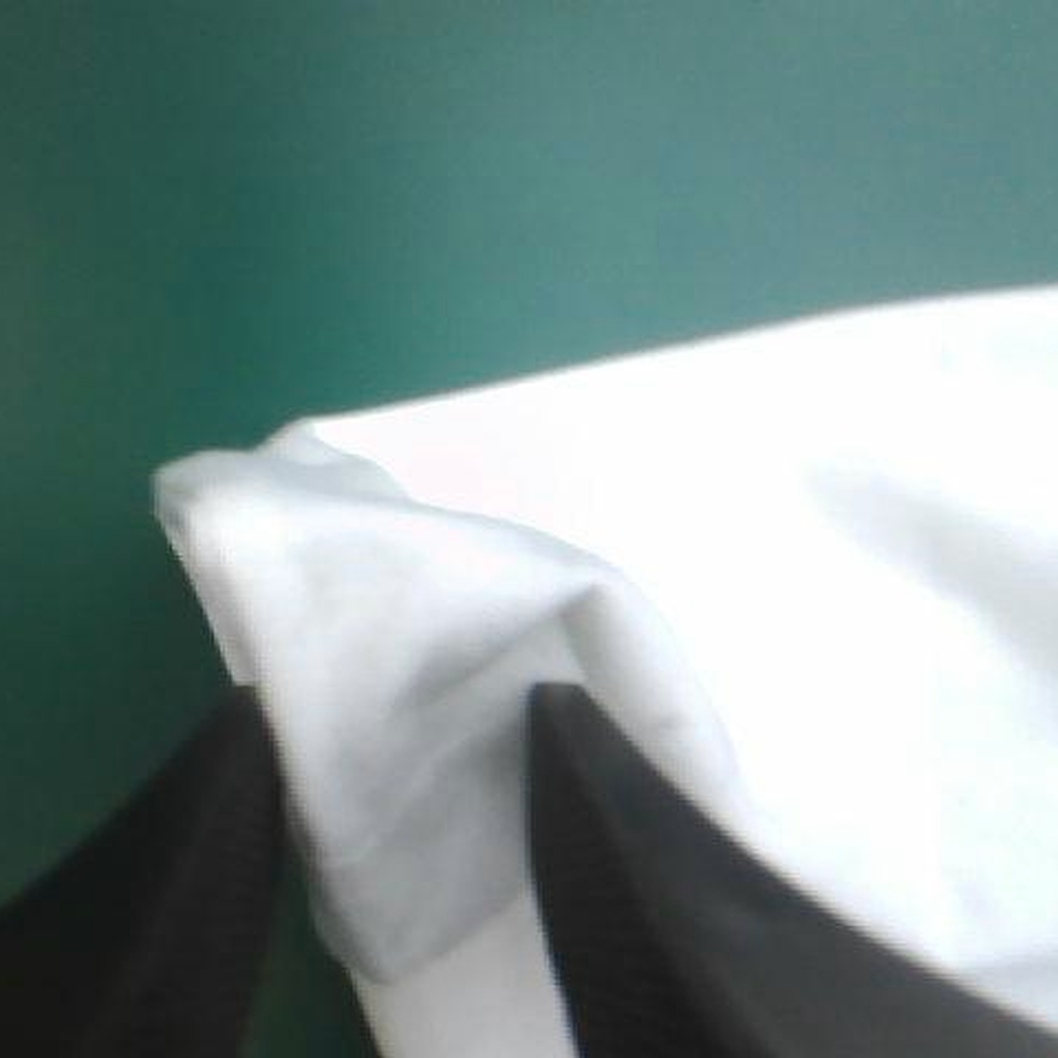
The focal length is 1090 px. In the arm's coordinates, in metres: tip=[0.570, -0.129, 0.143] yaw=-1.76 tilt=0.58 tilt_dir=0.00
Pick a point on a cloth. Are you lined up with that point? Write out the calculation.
Cloth: pixel (816, 538)
Going straight down, the gripper lands at: (459, 740)
Gap right in the picture ≈ 0.057 m
Gap up in the picture ≈ 0.028 m
Picture right, in the arm's axes = (cos(yaw), sin(yaw)) = (cos(-1.76), sin(-1.76)) = (-0.188, -0.982)
Picture up, in the arm's axes = (-sin(yaw), cos(yaw)) = (0.982, -0.188)
Move = gap right * picture right + gap up * picture up = 0.057 * (-0.188, -0.982) + 0.028 * (0.982, -0.188) = (0.017, -0.061) m
Target = tip + move = (0.570, -0.129) + (0.017, -0.061) = (0.587, -0.190) m
Distance to move = sqrt(0.017^2 + (-0.061)^2) = 0.063 m
Lined up (within 0.02 m)? 0.063 >= 0.02, so no
